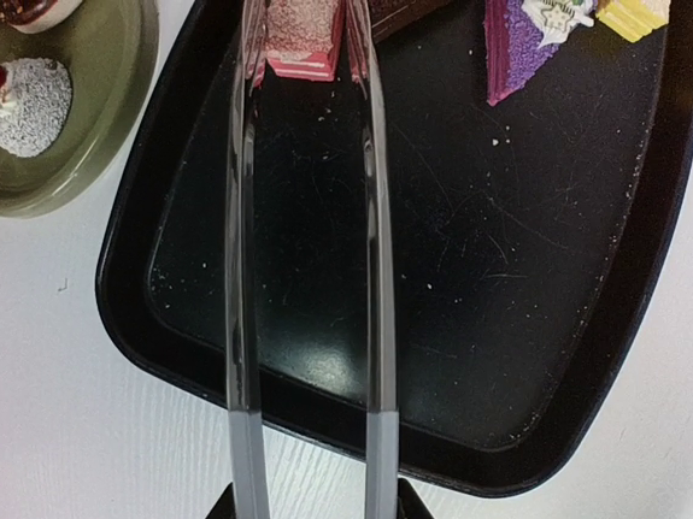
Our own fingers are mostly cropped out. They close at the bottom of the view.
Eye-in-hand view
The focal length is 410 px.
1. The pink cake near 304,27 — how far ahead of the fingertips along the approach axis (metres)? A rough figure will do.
Estimated 0.11 metres.
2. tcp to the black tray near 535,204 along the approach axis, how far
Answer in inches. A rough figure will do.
Looks like 4 inches.
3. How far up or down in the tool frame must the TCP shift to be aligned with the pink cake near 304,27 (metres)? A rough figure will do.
It's 0.12 metres up in the gripper's frame.
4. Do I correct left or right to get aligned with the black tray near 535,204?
Right, no doubt.
